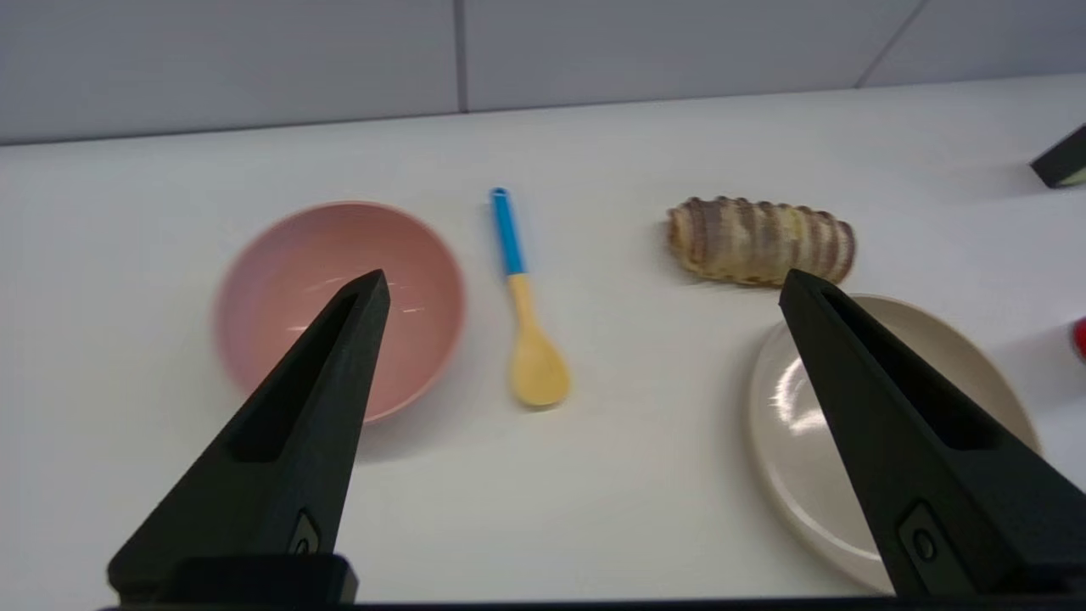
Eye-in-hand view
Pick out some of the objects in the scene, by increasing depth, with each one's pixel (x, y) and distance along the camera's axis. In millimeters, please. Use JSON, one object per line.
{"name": "pink bowl", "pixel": [282, 279], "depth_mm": 357}
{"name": "beige plate", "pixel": [798, 462], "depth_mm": 381}
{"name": "yellow spoon", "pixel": [540, 376], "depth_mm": 401}
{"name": "brown striped corn cob", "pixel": [741, 240], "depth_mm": 428}

